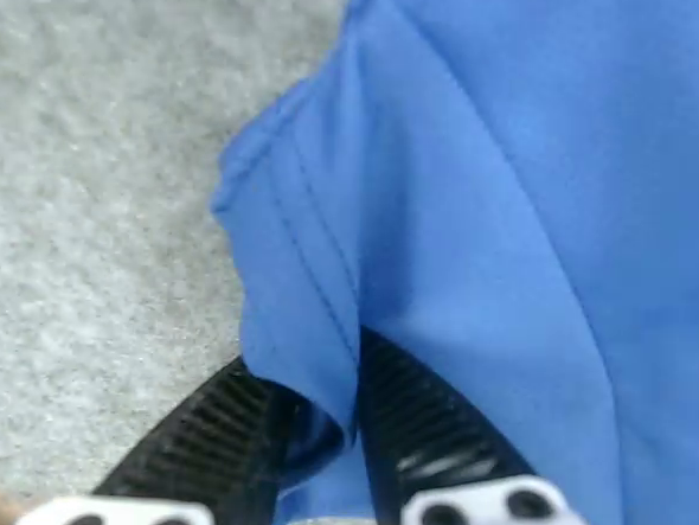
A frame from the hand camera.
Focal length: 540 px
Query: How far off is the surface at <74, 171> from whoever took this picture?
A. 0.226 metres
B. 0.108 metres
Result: B.
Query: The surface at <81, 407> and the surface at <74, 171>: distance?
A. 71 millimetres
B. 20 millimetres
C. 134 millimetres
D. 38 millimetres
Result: A.
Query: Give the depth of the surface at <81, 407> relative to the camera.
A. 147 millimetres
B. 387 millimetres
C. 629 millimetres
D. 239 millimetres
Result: A.
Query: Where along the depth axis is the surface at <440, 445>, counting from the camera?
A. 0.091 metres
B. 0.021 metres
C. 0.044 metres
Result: A.
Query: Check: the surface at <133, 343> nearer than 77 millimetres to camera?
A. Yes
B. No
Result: B.
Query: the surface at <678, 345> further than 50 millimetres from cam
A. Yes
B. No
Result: A.
